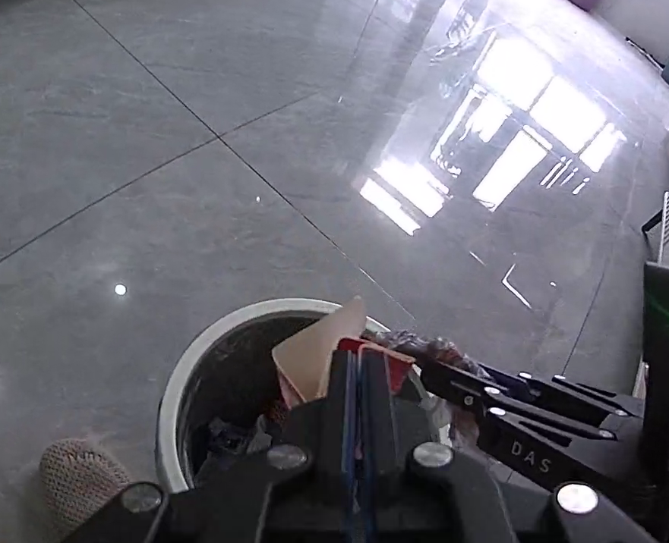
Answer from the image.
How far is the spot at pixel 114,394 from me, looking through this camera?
I'd say 0.561 meters.
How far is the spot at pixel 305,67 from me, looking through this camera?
The camera is 1.081 meters from the spot at pixel 305,67.
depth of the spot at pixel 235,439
Looks like 0.486 meters.
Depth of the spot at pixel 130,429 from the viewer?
0.544 meters, roughly.
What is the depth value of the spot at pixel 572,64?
I'd say 1.811 meters.
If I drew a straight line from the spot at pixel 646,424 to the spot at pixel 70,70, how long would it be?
I get 1.106 meters.
